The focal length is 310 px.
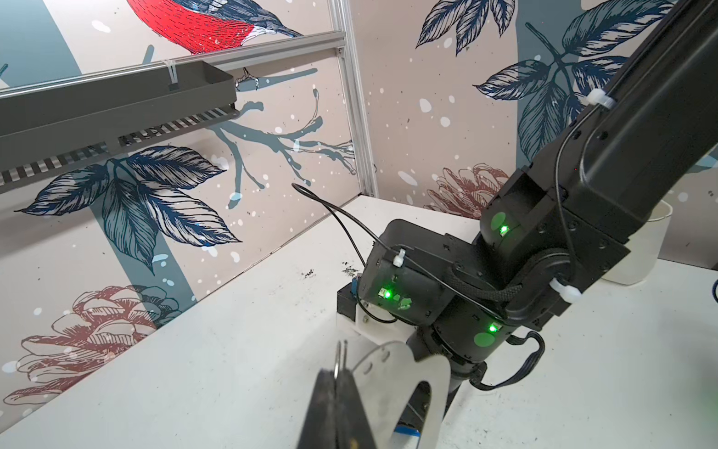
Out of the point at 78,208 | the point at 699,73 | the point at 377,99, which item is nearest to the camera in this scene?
the point at 699,73

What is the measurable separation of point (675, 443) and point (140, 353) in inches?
28.22

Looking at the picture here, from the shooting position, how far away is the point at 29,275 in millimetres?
457

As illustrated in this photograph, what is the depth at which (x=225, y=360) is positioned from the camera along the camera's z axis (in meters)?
0.493

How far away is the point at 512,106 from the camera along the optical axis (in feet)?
2.043

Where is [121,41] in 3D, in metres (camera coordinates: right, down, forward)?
(-0.408, -0.294, 0.482)

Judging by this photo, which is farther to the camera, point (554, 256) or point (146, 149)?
point (146, 149)

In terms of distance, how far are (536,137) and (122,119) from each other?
700 millimetres

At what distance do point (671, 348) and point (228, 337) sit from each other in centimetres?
61.2

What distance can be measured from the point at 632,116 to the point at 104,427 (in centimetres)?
65.2

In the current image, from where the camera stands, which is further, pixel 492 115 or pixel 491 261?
pixel 492 115

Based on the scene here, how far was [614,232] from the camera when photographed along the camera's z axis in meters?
0.201

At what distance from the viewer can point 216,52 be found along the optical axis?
56.9 cm

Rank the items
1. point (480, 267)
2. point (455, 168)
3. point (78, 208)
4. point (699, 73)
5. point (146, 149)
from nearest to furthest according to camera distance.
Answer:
1. point (699, 73)
2. point (480, 267)
3. point (78, 208)
4. point (146, 149)
5. point (455, 168)

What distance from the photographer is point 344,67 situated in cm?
82.4

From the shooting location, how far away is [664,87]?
0.579 feet

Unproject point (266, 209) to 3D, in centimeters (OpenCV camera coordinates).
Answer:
(-23.4, -3.6, 76.0)

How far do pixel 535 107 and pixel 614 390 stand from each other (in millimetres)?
438

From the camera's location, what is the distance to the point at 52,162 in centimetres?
36.1

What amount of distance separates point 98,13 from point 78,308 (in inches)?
18.48

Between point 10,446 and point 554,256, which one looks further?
point 10,446

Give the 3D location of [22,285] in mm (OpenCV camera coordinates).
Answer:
(-536, 91, 453)

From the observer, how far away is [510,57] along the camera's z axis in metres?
0.584
